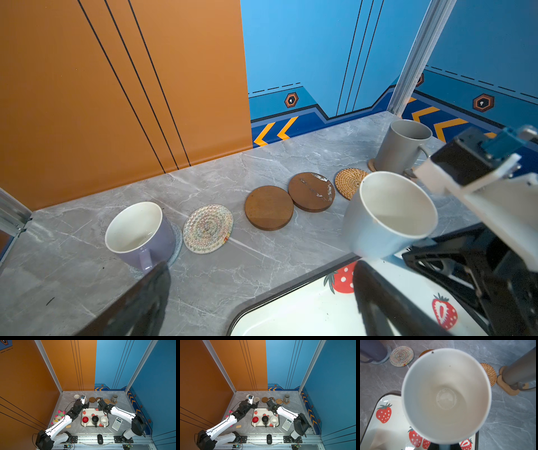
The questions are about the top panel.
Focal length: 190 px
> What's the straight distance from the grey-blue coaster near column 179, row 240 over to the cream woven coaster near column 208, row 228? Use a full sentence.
Measured in 3D, the distance from the grey-blue coaster near column 179, row 240 to the cream woven coaster near column 208, row 228 is 60 mm.
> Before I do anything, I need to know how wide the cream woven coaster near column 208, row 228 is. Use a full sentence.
A grasp on the cream woven coaster near column 208, row 228 requires a jaw opening of about 102 mm.
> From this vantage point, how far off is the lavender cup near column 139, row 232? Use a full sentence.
The lavender cup near column 139, row 232 lies at roughly 365 mm from the camera.
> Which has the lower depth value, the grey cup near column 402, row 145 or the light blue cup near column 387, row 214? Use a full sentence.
Looking at the grey cup near column 402, row 145 and the light blue cup near column 387, row 214, what sits nearer the lens is the light blue cup.
